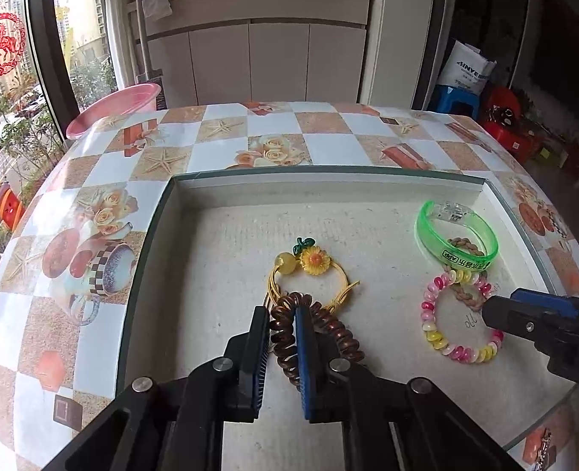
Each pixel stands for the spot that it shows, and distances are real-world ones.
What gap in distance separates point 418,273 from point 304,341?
0.392 feet

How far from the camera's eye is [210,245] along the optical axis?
18.3 centimetres

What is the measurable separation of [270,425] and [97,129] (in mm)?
436

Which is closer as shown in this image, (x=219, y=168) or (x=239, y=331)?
(x=239, y=331)

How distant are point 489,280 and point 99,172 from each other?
39.9 cm

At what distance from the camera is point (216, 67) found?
1.087m

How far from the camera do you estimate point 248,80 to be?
1176 mm

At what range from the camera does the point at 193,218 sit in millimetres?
198

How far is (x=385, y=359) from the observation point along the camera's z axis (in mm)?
131

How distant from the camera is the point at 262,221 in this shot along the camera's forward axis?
0.199m

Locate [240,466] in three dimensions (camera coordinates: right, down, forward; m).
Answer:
(-0.024, 0.116, 0.092)

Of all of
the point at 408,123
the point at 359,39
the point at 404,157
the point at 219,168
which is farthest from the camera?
the point at 359,39

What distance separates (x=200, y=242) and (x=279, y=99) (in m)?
1.327

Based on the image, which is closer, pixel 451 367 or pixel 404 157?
pixel 451 367

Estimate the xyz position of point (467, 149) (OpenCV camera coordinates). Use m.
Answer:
(0.260, -0.127, 0.306)

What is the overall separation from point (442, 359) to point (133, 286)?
0.186m

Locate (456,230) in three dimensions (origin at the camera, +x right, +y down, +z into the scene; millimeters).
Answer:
(149, -6, 202)

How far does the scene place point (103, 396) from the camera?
10.6 centimetres

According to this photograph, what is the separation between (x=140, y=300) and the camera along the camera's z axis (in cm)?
12.3

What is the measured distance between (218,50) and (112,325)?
132.1 centimetres

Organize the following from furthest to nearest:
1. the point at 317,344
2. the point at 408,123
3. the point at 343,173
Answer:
the point at 408,123, the point at 343,173, the point at 317,344

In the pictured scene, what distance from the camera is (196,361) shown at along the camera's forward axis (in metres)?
0.129
